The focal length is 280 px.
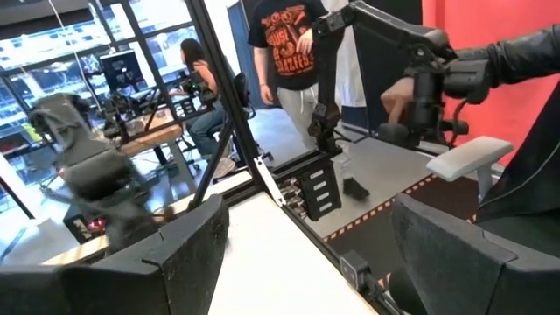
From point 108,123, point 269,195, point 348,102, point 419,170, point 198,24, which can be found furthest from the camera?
point 348,102

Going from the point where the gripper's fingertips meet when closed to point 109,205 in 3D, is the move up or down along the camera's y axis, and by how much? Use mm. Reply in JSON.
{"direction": "down", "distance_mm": 41}

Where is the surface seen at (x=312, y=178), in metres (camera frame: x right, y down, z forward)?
(0.095, 0.059, 0.902)

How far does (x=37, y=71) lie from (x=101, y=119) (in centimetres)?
237.1

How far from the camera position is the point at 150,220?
1.241 feet

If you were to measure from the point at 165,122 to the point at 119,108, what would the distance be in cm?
41.3

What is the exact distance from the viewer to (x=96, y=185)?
0.373m

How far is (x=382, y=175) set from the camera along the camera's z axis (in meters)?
2.337

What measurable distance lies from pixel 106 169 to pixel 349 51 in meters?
2.781

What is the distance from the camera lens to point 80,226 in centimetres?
201.0

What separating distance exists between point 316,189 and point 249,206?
0.238 meters

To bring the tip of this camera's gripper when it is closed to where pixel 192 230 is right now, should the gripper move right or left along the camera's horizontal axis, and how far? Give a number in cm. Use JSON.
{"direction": "left", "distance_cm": 3.4}

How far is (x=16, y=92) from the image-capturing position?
11.049 ft

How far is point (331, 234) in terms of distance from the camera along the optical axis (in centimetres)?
187.3

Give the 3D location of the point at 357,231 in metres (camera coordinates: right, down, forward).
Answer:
(0.482, 0.461, 1.829)

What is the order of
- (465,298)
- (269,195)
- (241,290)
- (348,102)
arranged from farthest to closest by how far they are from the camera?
(348,102) > (269,195) > (241,290) > (465,298)

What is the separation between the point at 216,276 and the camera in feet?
0.300

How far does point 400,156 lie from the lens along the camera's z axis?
8.319 ft

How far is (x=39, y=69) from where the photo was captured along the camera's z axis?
3.456 meters

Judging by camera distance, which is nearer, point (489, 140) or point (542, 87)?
point (489, 140)

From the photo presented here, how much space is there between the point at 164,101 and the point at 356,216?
1.692 meters

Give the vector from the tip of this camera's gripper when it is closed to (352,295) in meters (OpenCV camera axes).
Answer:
(0.104, 0.203, 0.353)

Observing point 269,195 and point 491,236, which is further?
point 269,195

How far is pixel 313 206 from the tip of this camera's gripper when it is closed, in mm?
833

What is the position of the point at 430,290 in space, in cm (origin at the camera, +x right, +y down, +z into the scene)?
(4.3, 3.8, 8.1)

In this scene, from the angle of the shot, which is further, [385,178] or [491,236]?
[385,178]

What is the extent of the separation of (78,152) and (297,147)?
9.403ft
